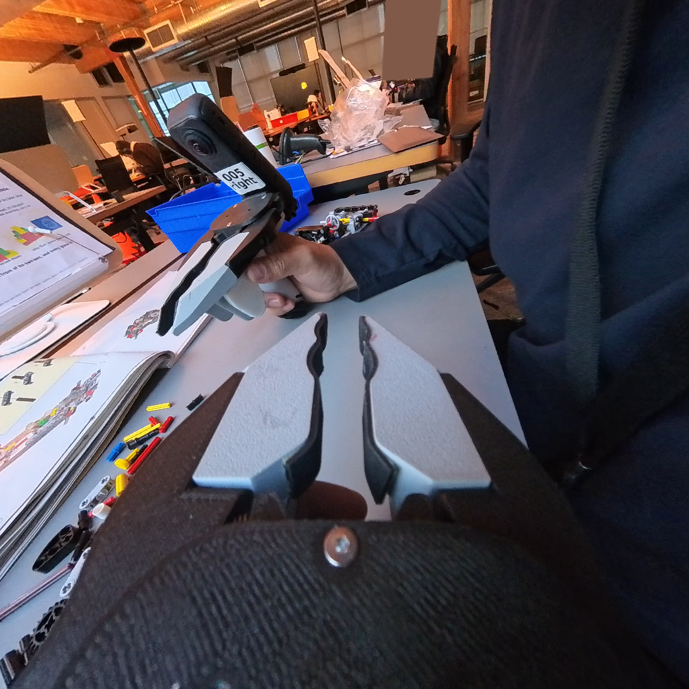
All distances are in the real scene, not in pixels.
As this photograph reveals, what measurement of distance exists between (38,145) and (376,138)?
1.796 meters

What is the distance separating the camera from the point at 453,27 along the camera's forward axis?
275.4 cm

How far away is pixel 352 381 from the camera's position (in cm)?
24.3

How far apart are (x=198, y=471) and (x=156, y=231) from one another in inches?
214.91

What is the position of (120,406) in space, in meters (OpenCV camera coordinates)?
(-0.208, 0.057, 0.268)

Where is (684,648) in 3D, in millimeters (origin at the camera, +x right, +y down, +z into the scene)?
(137, 122, 116)

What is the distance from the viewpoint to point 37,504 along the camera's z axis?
0.682ft

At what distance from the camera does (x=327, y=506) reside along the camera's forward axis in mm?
171

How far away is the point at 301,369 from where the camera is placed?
0.096 meters

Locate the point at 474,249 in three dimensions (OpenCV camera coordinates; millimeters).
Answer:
(156, -114, 345)

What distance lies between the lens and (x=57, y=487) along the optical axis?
216mm

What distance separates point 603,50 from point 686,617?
0.781 ft

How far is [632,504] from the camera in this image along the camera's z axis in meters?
0.135

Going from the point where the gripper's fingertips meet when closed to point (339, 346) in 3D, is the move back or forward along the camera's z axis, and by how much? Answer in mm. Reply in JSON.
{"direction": "forward", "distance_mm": 131}

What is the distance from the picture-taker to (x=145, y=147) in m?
3.803

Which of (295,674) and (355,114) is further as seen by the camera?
(355,114)

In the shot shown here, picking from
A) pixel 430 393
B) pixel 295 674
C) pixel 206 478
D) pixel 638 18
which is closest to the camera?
pixel 295 674

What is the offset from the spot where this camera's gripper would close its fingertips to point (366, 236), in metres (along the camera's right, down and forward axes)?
(0.026, -0.111, 0.185)

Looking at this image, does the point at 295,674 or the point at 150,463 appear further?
the point at 150,463

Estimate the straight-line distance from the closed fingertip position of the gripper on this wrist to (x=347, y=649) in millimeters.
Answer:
126

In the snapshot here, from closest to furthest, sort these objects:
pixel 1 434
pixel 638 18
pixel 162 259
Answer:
pixel 638 18, pixel 1 434, pixel 162 259

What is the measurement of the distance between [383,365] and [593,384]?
0.429 ft

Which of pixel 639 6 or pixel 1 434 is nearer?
pixel 639 6

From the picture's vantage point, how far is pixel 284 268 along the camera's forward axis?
27.7cm

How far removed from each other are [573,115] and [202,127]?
0.240 meters

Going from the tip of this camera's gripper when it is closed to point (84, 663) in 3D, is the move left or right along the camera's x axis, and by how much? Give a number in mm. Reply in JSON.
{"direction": "left", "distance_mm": 34}
